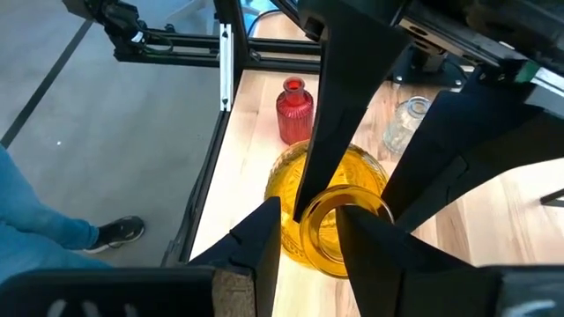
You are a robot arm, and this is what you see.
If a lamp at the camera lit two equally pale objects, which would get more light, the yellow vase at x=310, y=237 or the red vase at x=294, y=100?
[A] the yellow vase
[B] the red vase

[A] the yellow vase

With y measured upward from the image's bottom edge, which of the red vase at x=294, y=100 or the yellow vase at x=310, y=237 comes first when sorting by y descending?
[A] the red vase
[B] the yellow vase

[A] the red vase

